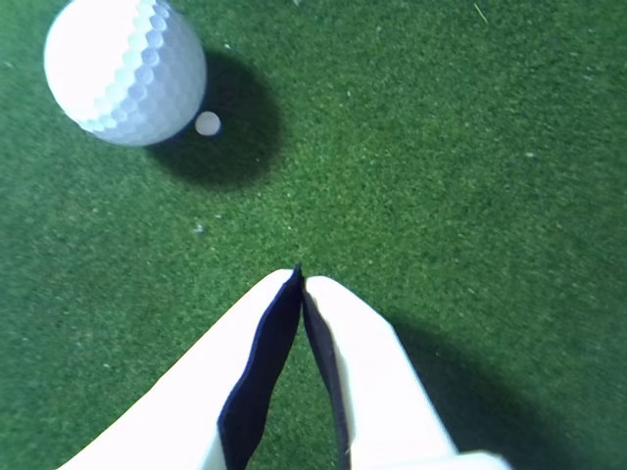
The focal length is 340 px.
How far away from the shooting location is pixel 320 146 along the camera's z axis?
0.133 meters

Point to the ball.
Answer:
(124, 70)

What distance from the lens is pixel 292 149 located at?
134 mm
